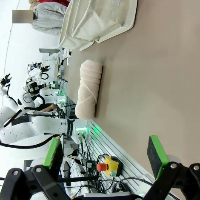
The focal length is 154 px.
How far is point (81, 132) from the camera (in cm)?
105.7
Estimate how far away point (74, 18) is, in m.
0.584
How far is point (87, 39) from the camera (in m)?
0.577
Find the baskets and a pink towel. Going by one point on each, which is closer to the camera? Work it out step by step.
Baskets: pixel (99, 17), depth ≈ 34.7 cm
Pink towel: pixel (88, 89), depth ≈ 53.7 cm
Comparison: 34.7 < 53.7
Answer: baskets
